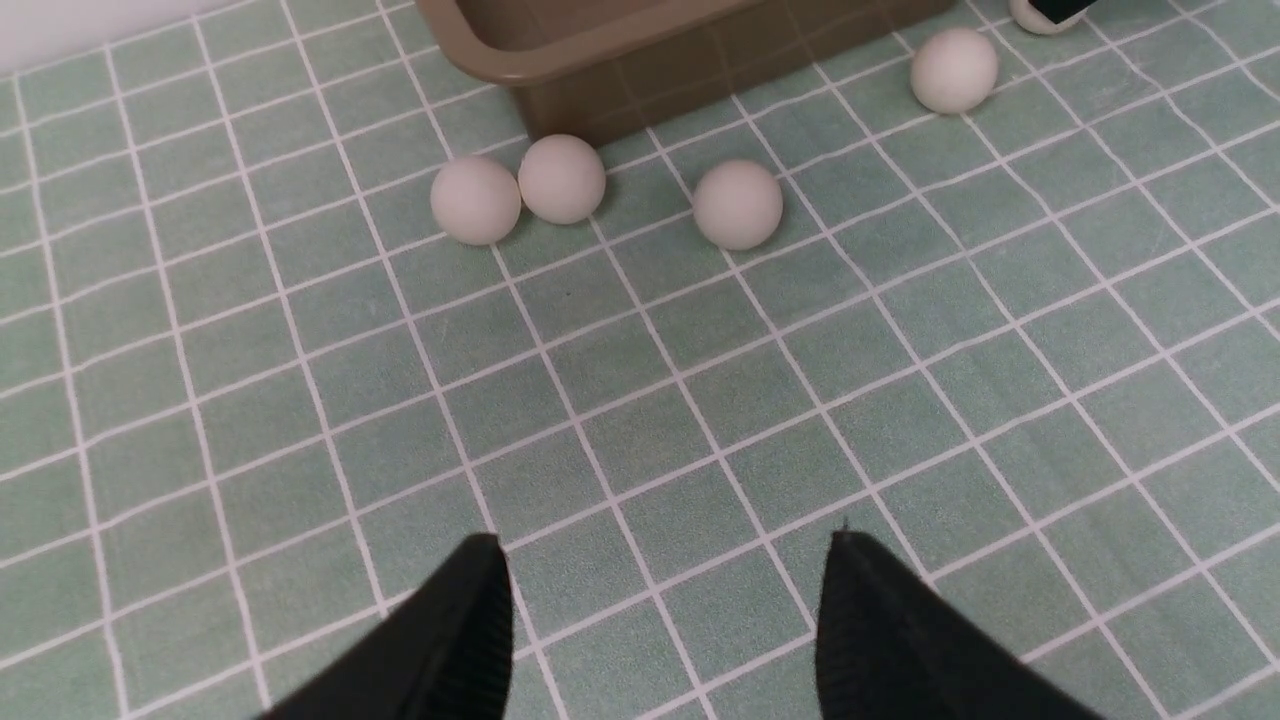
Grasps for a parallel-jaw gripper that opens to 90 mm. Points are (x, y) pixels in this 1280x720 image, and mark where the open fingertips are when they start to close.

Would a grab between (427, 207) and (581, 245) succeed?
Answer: Yes

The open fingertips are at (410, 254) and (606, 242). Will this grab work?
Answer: No

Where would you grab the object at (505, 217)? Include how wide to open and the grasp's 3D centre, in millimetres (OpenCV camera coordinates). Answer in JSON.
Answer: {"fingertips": [[425, 227], [618, 221]], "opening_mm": 89, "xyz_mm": [-56, -68, 416]}

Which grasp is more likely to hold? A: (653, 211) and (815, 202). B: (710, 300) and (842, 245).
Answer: A

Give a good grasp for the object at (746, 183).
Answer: [[664, 264], [797, 177]]

